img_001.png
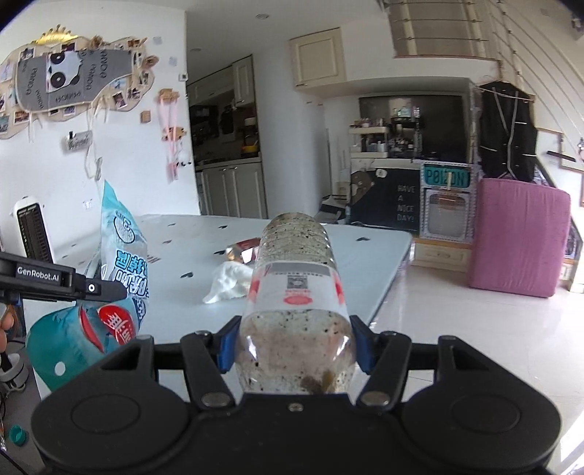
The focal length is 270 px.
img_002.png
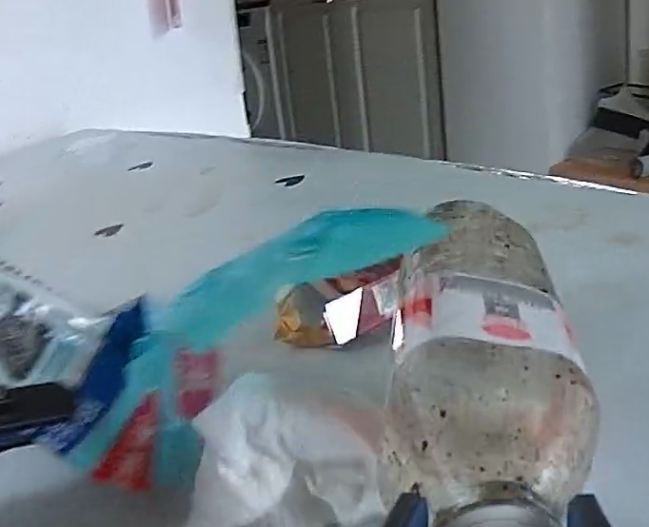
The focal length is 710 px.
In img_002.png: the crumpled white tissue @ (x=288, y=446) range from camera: 0.7ft
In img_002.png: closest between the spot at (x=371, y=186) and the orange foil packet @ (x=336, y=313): the orange foil packet @ (x=336, y=313)
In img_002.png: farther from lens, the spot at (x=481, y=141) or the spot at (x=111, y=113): the spot at (x=481, y=141)
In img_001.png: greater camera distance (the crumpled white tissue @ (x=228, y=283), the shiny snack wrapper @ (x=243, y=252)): the shiny snack wrapper
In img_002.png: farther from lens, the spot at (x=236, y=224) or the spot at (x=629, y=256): the spot at (x=236, y=224)
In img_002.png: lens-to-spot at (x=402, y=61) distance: 8.5ft
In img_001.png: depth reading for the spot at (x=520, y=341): 3.5ft
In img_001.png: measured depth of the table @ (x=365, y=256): 1.6ft
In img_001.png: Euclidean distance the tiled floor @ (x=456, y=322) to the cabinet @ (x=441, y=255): 2.3ft
